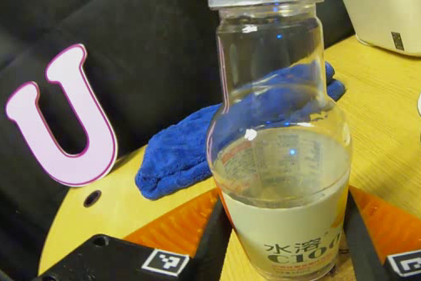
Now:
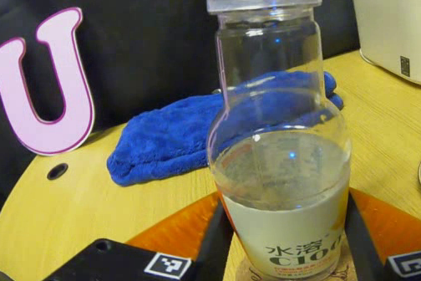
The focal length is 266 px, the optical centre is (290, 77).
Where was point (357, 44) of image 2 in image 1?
[351, 29]
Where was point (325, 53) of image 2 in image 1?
[326, 44]
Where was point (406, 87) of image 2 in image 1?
[403, 61]
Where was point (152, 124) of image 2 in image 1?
[170, 138]
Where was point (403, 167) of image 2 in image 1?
[409, 137]
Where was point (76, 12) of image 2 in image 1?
[79, 48]
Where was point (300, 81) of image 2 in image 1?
moved
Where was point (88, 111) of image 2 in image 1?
[111, 138]
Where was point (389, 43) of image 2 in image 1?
[379, 22]
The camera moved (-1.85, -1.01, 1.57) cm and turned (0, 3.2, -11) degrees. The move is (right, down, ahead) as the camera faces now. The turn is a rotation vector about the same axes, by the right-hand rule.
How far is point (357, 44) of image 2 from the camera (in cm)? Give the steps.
Same point in image 1: (351, 29)
Lens distortion: too large to triangulate
Depth: about 56.5 cm
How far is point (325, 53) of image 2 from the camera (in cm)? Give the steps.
Same point in image 1: (326, 44)
Lens distortion: too large to triangulate
Depth: about 54.9 cm
